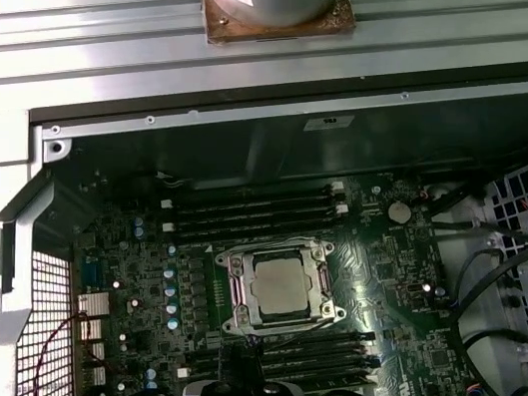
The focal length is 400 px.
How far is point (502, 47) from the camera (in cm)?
40.6
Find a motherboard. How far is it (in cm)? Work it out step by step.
Position in the image: (323, 264)
Edges: (87, 315), (448, 306)
Apparent size = √((448 − 87)² + (315 − 306)²) = 361 px
Physical size ≈ 29.7 cm
Depth = focal length × physical size ÷ apparent size = 400 × 29.7 ÷ 361 = 32.9 cm
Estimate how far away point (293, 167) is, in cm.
32.6
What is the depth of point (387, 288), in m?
0.337
